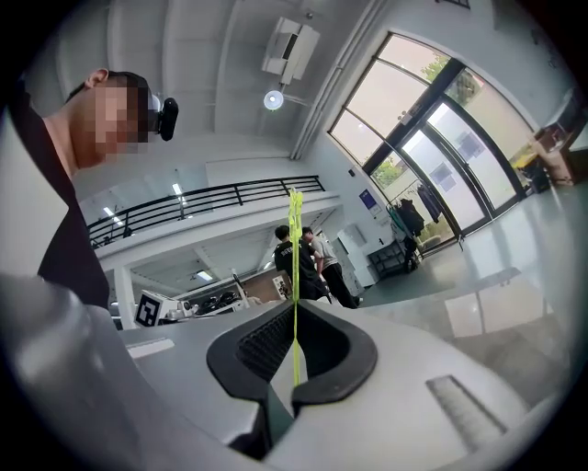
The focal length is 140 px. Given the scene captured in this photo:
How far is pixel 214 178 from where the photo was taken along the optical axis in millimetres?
3212

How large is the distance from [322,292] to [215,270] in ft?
14.02

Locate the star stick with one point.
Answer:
(295, 258)

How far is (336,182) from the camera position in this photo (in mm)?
3857

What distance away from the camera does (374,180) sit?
124.28 inches

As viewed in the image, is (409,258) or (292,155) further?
(292,155)

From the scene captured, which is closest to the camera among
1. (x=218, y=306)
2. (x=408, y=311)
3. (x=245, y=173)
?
(x=408, y=311)

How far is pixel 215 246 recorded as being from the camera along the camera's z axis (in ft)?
10.51

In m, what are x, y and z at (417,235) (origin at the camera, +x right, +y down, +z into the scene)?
(2.361, 0.079, 2.183)

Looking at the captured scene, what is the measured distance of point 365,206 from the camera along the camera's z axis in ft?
10.79

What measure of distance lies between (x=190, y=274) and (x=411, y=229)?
18.669 feet

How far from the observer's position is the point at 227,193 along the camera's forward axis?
3001 millimetres

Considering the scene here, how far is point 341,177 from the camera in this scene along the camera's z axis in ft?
12.00

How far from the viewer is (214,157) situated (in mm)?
3462

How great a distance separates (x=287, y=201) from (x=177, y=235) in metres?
2.33

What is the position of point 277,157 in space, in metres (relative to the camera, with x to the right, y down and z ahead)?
(-0.647, -2.533, 4.380)

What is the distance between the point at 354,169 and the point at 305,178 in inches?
59.62

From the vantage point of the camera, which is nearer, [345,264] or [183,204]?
[183,204]
